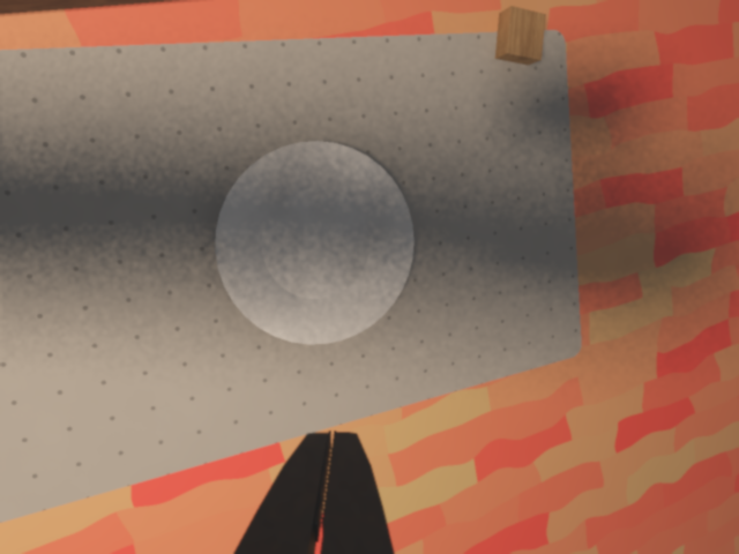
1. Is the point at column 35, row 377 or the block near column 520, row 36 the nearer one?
It's the point at column 35, row 377.
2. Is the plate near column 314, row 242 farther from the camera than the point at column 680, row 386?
No
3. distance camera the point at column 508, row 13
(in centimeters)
39.9 cm, roughly.
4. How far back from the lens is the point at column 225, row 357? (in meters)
0.374 m, roughly.
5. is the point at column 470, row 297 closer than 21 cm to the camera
No
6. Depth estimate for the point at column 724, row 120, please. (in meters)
0.514 m, roughly.
